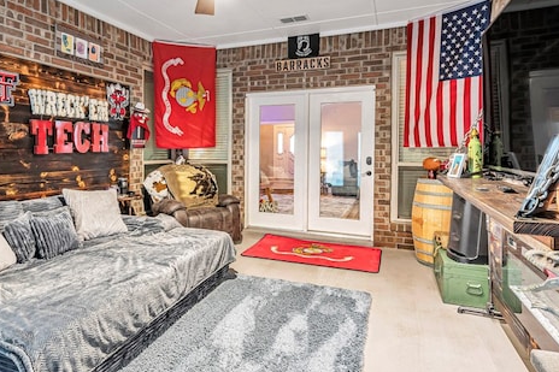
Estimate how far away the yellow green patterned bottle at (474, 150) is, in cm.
292.2
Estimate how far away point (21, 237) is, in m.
2.537
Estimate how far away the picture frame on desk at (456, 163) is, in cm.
288.8
